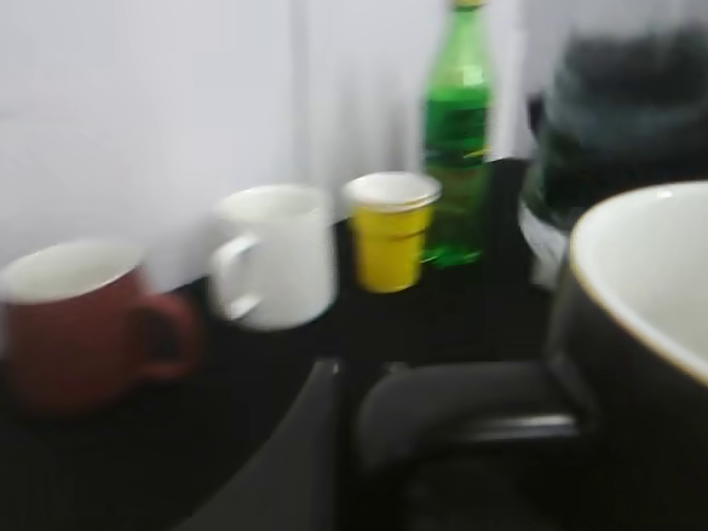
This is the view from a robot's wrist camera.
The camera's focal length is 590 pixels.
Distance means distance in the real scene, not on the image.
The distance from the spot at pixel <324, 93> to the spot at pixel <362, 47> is 88 mm.
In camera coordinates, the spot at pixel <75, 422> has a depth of 406 mm.
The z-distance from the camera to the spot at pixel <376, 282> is 553 mm.
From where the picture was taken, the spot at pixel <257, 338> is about 494 mm away.
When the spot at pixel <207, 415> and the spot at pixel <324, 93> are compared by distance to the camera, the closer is the spot at pixel <207, 415>.
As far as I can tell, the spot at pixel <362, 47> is 714 mm from the camera.
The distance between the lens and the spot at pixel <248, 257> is 477 mm.
